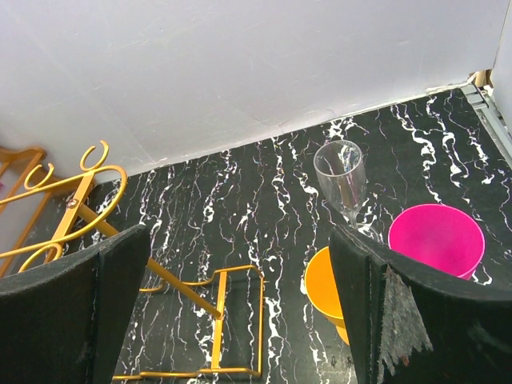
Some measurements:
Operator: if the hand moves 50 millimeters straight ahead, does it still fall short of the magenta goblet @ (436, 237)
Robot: yes
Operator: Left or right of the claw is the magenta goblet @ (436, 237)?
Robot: right
